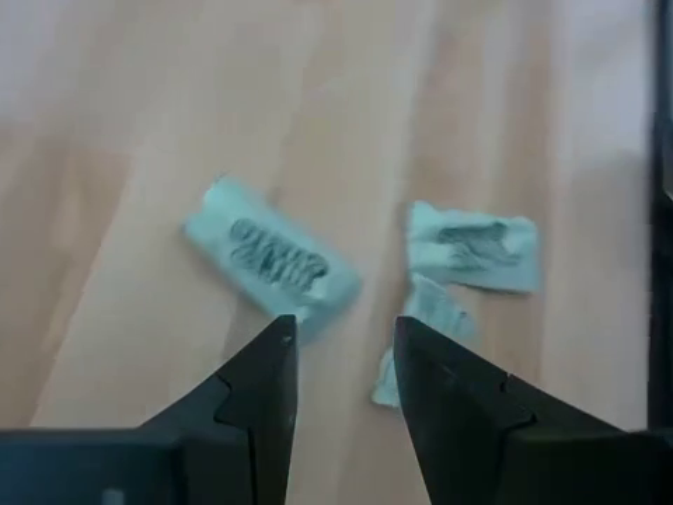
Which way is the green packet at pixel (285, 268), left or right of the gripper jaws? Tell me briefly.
Going by the photo, left.

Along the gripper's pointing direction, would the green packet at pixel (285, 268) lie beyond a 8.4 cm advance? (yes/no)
no

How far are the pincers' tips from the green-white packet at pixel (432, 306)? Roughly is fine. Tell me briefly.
6 cm away.

